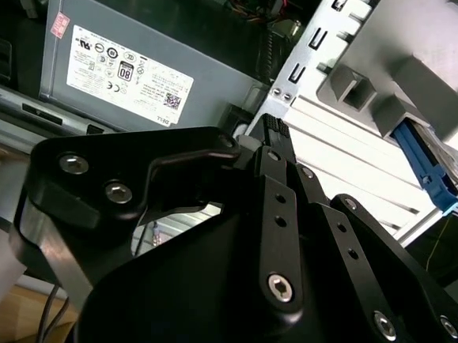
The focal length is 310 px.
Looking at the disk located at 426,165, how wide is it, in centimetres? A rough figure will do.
2 centimetres
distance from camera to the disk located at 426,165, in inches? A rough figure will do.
11 inches
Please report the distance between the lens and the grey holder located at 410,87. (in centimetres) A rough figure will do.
31 centimetres
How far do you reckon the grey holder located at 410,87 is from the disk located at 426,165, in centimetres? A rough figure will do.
8 centimetres
